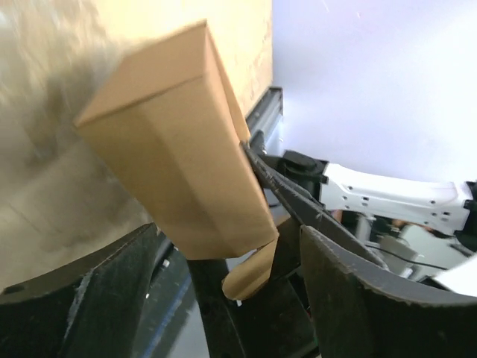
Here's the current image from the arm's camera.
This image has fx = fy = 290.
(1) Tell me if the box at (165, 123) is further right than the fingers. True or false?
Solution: false
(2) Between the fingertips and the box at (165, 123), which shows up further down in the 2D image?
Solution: the fingertips
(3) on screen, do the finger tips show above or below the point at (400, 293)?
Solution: above
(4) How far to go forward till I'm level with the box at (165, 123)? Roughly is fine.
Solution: approx. 2 centimeters
